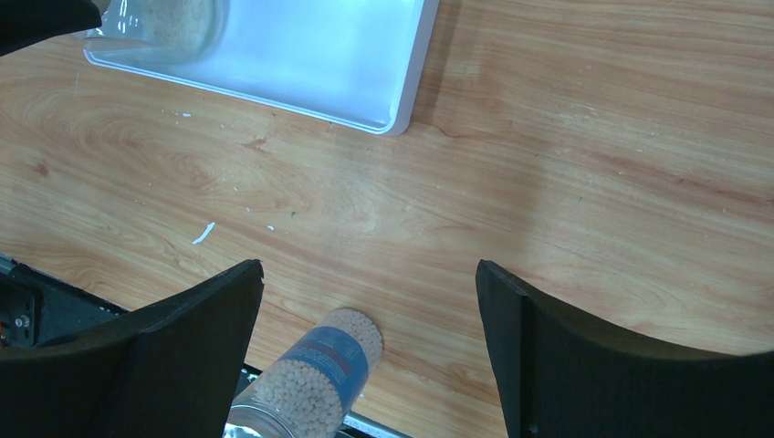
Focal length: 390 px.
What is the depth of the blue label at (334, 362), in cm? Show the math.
Physical size ≈ 5.2 cm
Endpoints: (303, 337), (362, 386)
Apparent size = √((362 - 303)² + (386 - 337)²) = 77 px
Depth = focal length · physical size / apparent size = 390 · 5.2 / 77 = 26.3 cm
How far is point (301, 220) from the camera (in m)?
0.327
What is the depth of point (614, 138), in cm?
25.2
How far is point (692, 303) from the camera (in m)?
0.253
